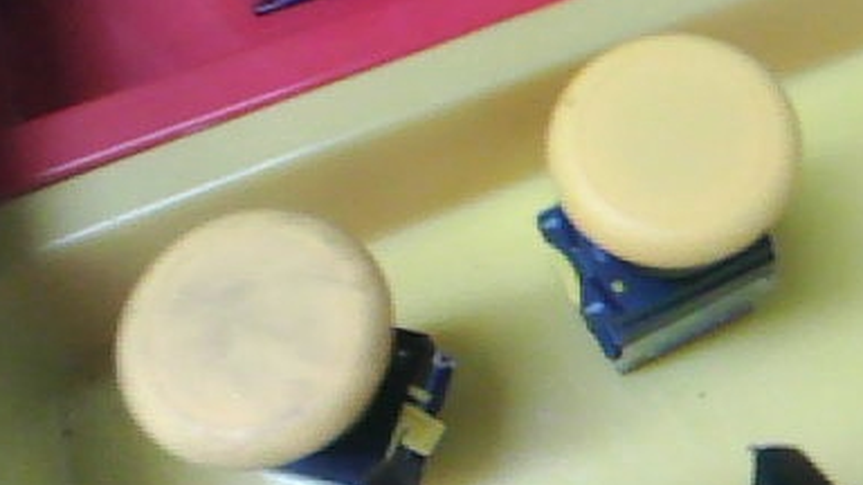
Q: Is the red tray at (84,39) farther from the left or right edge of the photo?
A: right
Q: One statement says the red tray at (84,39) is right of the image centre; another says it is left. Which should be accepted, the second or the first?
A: the second
